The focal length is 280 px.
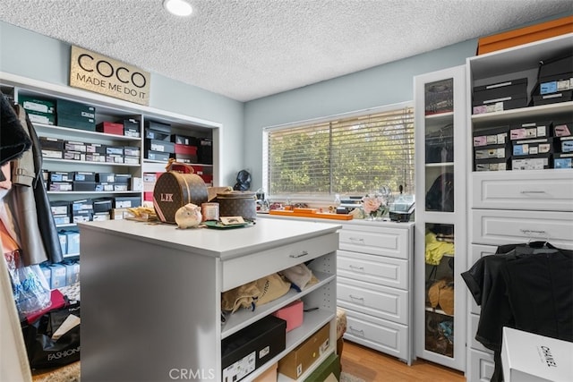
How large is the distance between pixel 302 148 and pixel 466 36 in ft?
5.91

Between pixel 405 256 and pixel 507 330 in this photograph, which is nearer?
pixel 507 330

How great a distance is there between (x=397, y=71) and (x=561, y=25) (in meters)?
1.09

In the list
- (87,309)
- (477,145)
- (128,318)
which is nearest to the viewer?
(128,318)

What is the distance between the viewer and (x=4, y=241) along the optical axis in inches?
71.8

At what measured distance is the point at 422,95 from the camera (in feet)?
6.72

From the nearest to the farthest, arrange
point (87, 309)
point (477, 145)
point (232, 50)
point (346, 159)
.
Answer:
point (87, 309), point (477, 145), point (232, 50), point (346, 159)

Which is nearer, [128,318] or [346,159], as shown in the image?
[128,318]

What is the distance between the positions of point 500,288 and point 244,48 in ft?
7.79

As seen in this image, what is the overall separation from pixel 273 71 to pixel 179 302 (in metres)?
2.44

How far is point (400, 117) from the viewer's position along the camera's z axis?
262 cm

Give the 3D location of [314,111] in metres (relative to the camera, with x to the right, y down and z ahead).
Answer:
(0.31, -0.88, 3.12)

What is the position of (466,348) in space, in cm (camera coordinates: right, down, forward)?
(117, 102, 185)

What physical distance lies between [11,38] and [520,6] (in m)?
3.46

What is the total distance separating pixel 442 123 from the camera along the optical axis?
1.99m

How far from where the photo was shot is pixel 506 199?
1.67 meters

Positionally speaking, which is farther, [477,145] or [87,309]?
[477,145]

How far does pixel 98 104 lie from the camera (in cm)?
251

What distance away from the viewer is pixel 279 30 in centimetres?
205

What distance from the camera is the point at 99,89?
2428 mm

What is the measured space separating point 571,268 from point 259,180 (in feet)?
9.54

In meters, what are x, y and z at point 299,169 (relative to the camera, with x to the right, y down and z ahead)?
(0.15, -0.25, 3.34)

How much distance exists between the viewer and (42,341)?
1563 millimetres
